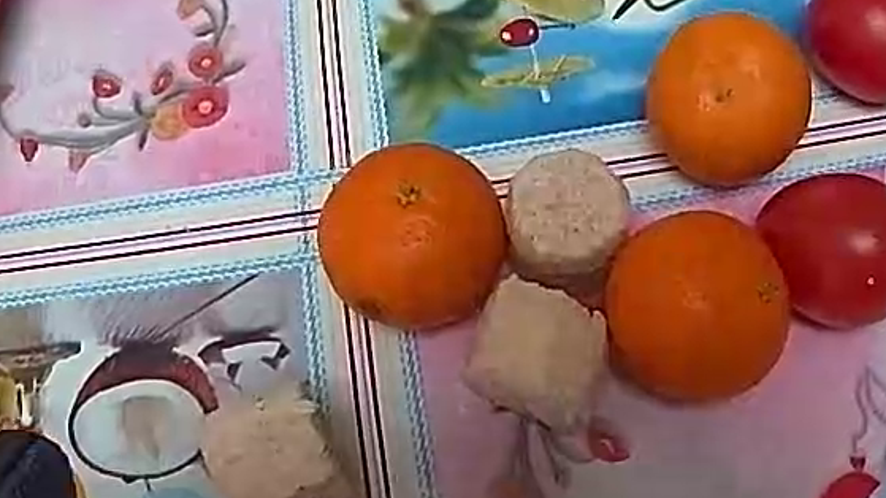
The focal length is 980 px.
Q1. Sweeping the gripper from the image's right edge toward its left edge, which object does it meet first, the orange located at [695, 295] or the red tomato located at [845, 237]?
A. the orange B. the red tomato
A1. B

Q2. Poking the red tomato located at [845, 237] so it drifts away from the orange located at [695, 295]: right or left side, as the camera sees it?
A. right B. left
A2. B

